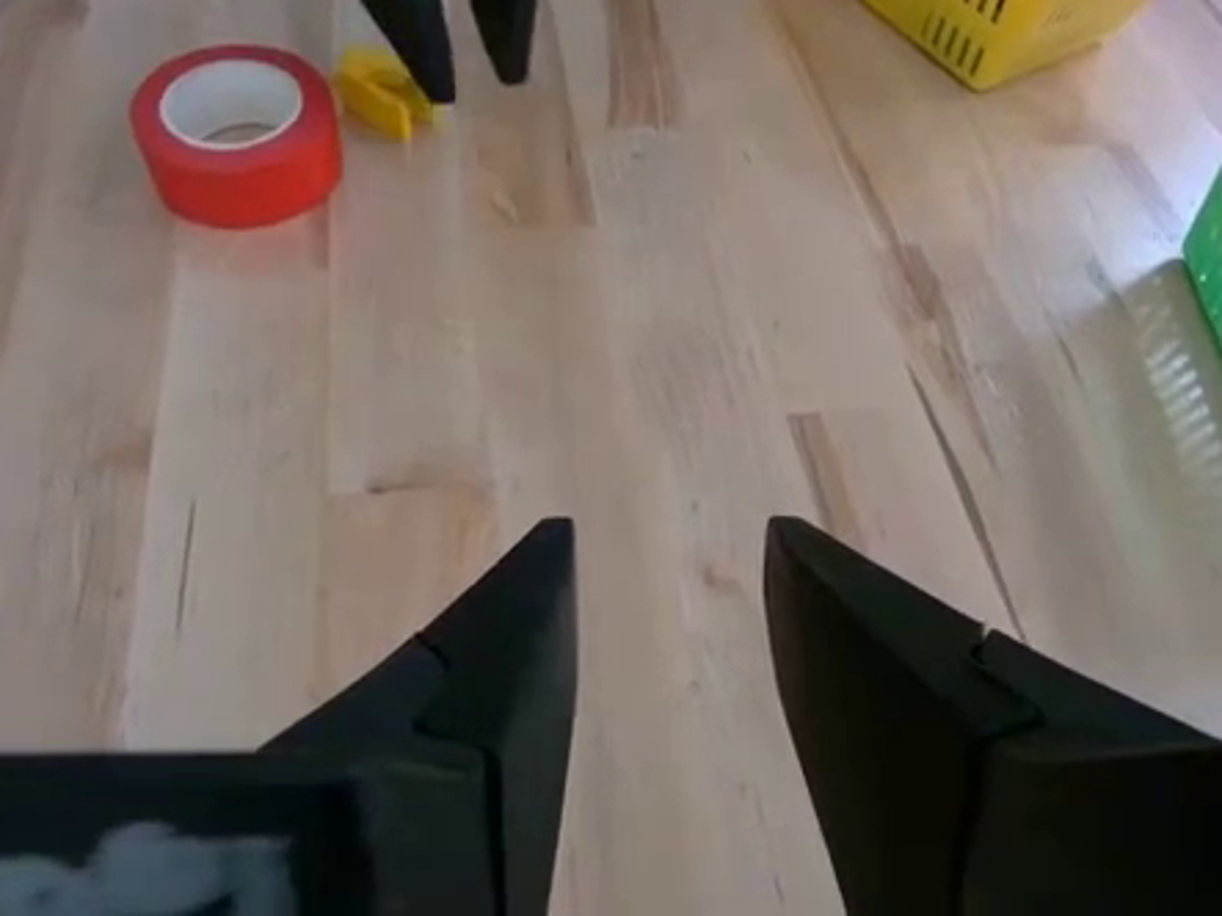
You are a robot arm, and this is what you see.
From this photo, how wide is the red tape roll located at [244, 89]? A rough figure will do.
6 cm.

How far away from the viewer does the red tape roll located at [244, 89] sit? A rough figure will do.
29 cm.

